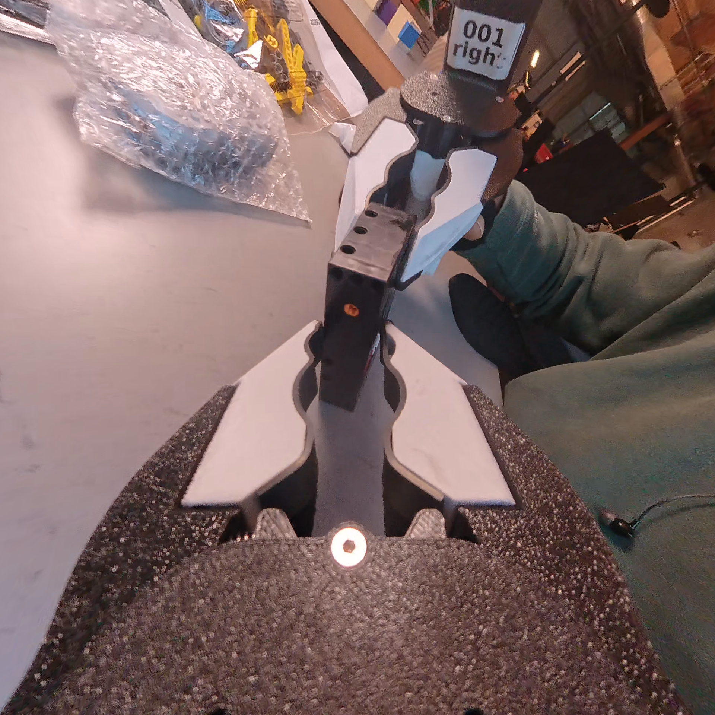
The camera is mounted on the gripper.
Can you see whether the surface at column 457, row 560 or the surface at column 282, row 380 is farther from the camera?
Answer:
surface at column 282, row 380
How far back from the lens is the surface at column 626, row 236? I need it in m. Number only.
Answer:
3.86
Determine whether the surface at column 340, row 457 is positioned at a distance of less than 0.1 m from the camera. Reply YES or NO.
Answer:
NO
